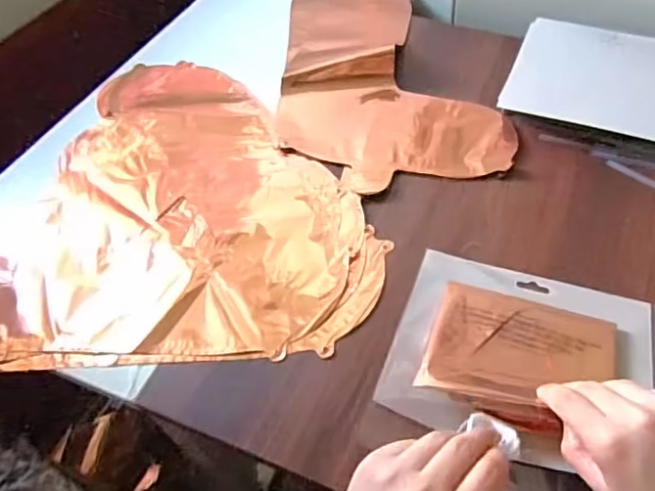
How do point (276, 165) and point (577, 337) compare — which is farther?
point (276, 165)

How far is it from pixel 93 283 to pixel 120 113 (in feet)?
0.749

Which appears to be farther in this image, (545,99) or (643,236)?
(545,99)

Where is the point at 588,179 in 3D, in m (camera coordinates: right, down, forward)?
(0.262, -0.066, 0.538)

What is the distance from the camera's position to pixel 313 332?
47.1 centimetres

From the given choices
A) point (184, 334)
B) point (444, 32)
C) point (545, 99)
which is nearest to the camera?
point (184, 334)

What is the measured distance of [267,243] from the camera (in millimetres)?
534

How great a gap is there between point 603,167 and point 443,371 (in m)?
0.298

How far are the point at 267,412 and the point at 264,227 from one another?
0.597ft

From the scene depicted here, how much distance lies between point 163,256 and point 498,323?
0.308m

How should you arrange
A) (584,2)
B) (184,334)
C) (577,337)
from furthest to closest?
(584,2), (184,334), (577,337)

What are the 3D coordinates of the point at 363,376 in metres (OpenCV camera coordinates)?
(0.029, 0.102, 0.445)

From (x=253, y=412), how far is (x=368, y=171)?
0.261 meters

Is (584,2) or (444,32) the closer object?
(584,2)

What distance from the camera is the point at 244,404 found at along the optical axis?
0.436 m

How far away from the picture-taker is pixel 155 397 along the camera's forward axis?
45.3 cm

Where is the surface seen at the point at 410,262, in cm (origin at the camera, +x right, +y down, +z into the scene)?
(7.6, 1.5, 50.2)

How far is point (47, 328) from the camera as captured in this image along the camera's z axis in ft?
1.677

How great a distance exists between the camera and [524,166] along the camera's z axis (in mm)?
556

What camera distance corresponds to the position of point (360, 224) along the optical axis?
53.2 centimetres

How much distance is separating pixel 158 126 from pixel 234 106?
3.41 inches

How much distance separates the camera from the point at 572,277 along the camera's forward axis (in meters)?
0.479

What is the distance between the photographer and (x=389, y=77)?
651mm
